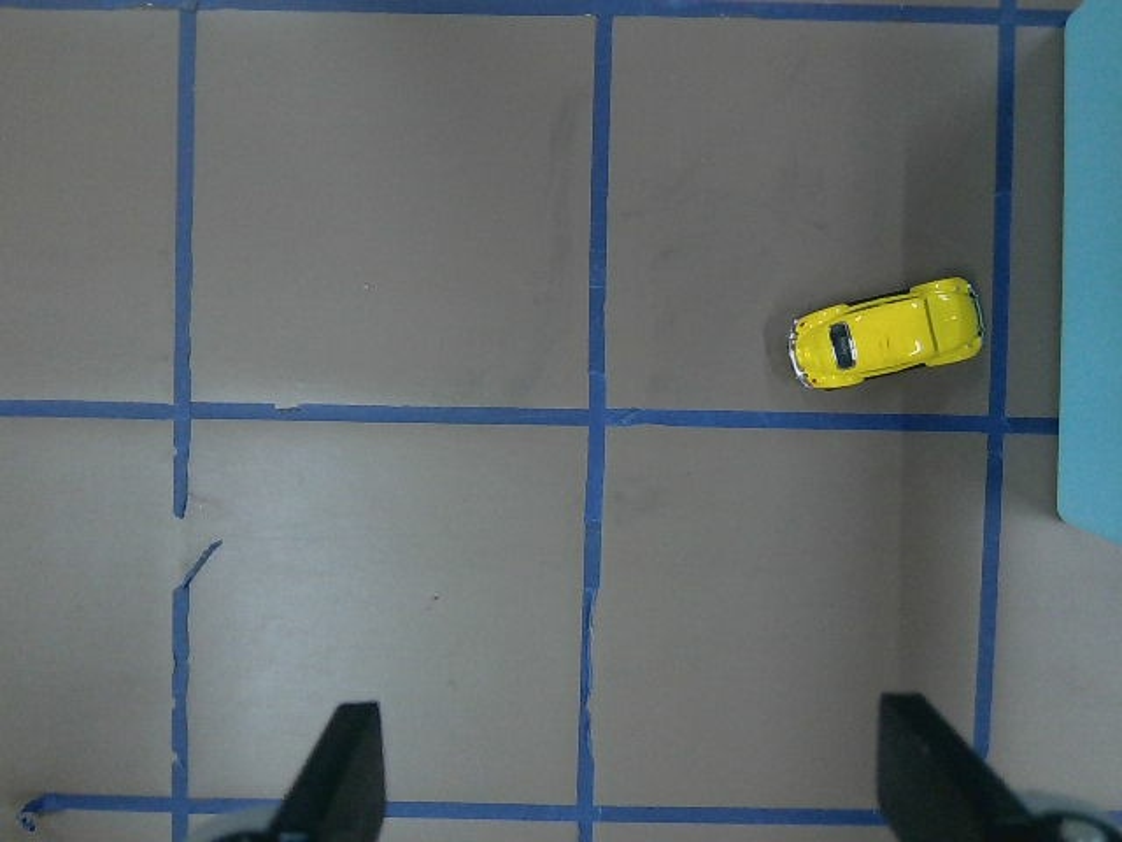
Length of the yellow beetle car at (x=930, y=323)? Answer in metres. Return JSON. Answer: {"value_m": 0.109}
Find the true width of the yellow beetle car at (x=930, y=323). Answer in metres. Return JSON. Answer: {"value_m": 0.041}
